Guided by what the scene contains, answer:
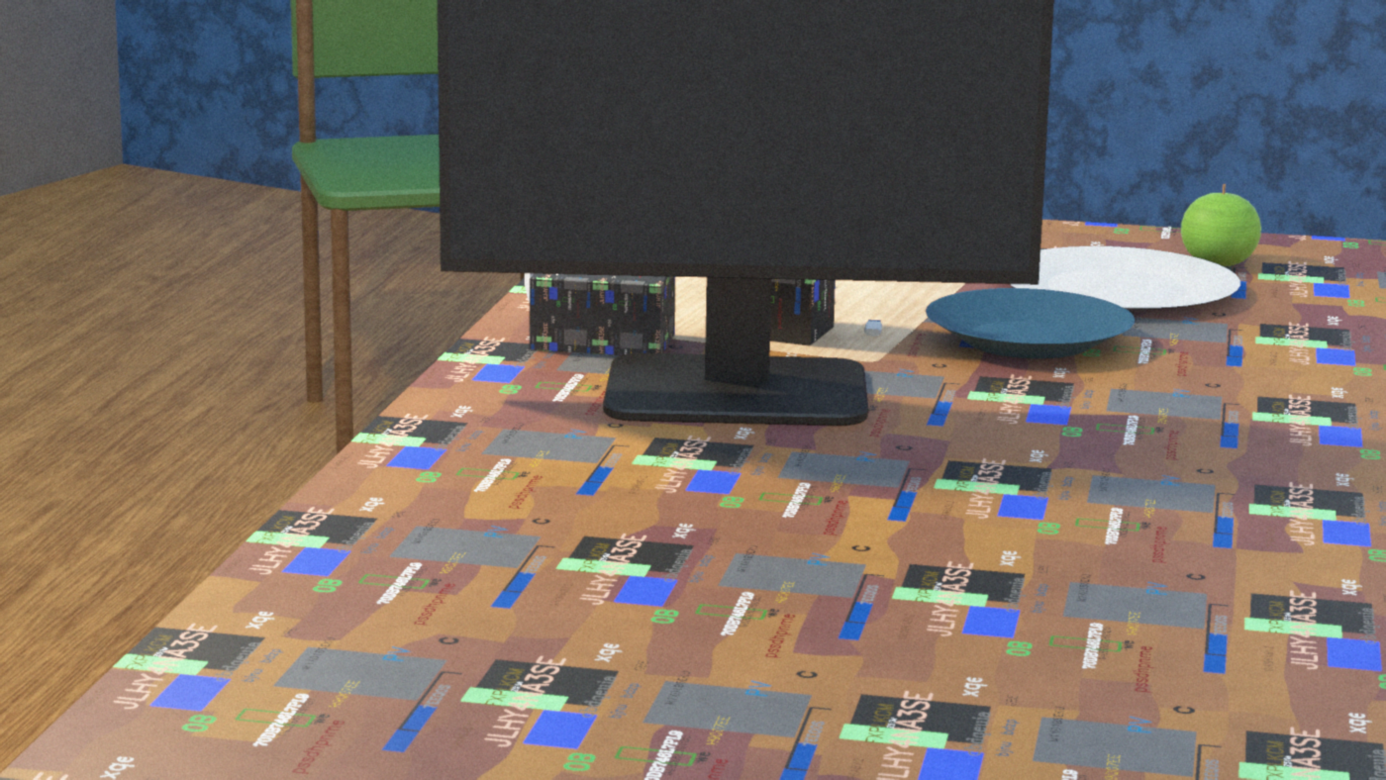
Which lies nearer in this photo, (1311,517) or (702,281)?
(1311,517)

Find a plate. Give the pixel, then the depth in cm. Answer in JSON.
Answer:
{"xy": [1134, 276], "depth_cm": 271.2}

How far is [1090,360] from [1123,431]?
0.667 ft

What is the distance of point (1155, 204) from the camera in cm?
527.1

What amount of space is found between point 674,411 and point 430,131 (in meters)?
3.933

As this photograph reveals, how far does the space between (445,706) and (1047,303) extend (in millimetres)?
1033

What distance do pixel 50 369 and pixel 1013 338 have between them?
284.4 cm

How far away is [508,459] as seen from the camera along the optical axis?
215.4cm

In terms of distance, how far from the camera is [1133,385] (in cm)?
237.1

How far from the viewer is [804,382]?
233.0 centimetres

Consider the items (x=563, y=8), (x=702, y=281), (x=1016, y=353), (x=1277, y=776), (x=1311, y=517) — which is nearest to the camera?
(x=1277, y=776)

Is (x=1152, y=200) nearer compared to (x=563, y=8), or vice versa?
(x=563, y=8)

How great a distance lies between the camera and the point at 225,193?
6.296 meters

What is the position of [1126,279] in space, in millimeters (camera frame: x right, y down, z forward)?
(426, -109, 2700)

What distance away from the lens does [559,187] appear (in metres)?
2.278

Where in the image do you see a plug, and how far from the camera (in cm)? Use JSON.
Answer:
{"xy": [873, 328], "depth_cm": 250.4}

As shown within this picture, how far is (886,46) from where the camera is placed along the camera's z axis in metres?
2.235

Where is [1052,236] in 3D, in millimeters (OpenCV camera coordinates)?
(378, -162, 2885)

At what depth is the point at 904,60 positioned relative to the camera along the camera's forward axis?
2238mm
